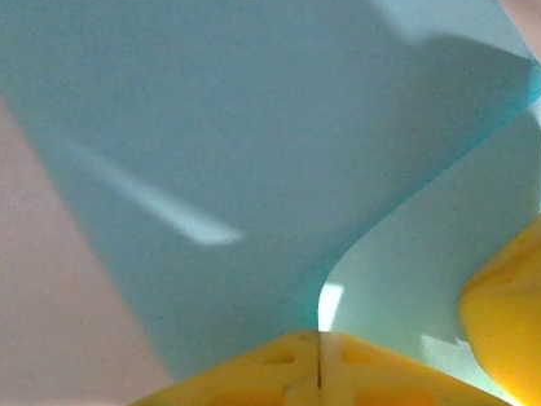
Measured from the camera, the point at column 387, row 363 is 3.1 inches away.
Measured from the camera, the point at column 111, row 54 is 3.9 inches away.
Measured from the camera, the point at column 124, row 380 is 3.7 inches away.
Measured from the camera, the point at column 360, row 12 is 4.1 inches away.
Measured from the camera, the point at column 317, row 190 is 4.0 inches away.
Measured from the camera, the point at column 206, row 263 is 3.8 inches away.
